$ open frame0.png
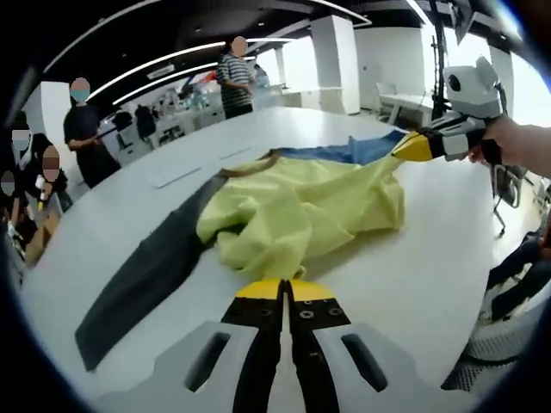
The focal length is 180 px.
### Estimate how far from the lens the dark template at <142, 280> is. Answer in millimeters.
162 millimeters

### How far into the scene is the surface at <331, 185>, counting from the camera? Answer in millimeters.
191 millimeters

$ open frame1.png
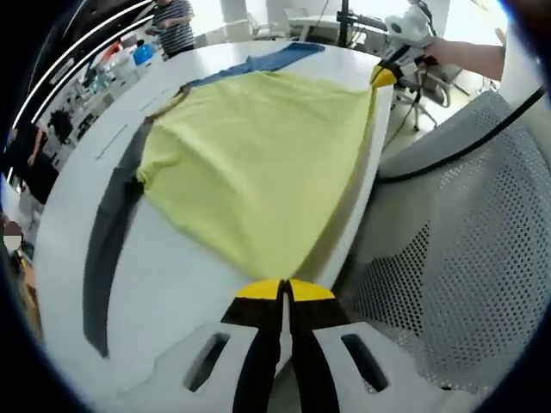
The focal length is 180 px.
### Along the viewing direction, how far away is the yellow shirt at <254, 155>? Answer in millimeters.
205 millimeters

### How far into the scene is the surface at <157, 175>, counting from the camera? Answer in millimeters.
201 millimeters

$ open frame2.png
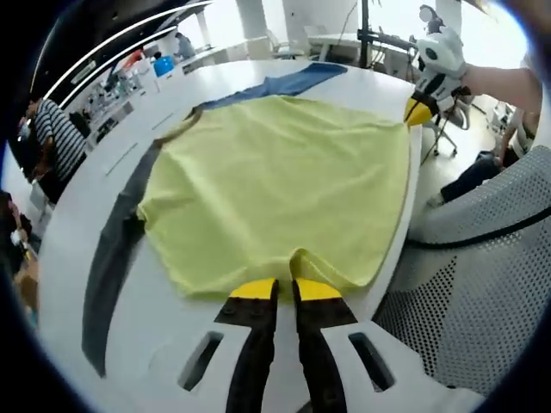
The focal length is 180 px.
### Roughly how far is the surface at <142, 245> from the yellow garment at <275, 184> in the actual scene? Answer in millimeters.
179 millimeters

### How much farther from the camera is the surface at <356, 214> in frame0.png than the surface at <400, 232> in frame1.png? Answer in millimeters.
37 millimeters

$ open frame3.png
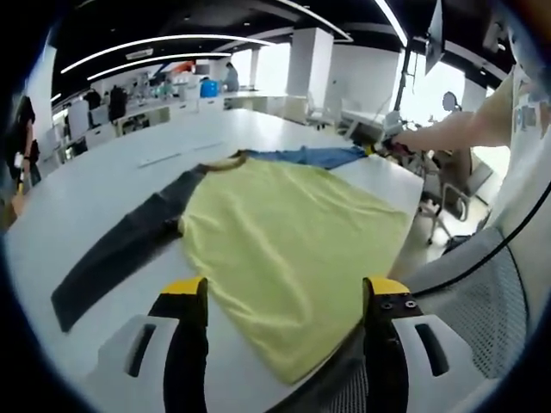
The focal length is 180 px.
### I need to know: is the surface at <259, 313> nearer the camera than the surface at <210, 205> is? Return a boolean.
True

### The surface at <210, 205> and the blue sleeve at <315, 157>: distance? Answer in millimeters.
330 millimeters

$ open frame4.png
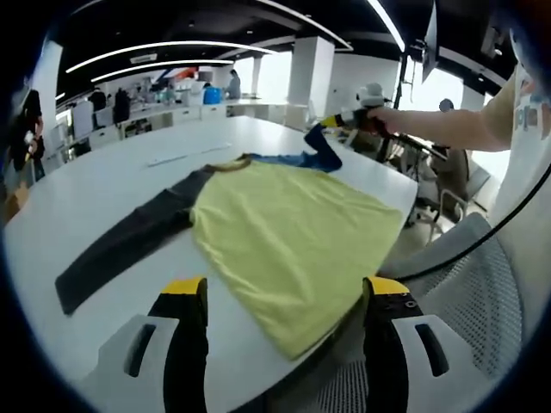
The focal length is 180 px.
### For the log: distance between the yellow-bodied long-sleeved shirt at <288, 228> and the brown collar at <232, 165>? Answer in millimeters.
248 millimeters

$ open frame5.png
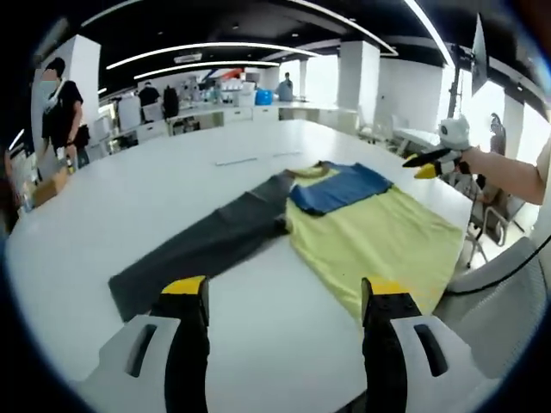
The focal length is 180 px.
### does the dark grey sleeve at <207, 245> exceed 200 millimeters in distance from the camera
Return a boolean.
True

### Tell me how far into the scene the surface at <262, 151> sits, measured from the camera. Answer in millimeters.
600 millimeters

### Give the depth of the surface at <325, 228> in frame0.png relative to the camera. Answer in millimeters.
162 millimeters

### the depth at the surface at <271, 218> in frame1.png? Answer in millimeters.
169 millimeters

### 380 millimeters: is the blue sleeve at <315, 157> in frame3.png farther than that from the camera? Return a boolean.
True

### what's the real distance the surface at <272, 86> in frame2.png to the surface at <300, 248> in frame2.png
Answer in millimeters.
374 millimeters

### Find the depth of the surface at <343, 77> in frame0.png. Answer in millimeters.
3096 millimeters

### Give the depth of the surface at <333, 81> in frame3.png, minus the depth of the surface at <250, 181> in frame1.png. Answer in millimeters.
3674 millimeters

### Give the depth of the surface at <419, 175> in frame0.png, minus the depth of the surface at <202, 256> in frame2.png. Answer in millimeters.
110 millimeters

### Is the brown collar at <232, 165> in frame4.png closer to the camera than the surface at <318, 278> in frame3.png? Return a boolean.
False

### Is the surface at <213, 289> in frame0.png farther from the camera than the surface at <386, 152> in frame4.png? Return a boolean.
False

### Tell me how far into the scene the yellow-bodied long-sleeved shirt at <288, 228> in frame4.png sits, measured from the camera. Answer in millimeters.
276 millimeters

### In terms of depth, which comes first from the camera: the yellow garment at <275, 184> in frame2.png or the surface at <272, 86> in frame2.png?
The yellow garment at <275, 184> in frame2.png

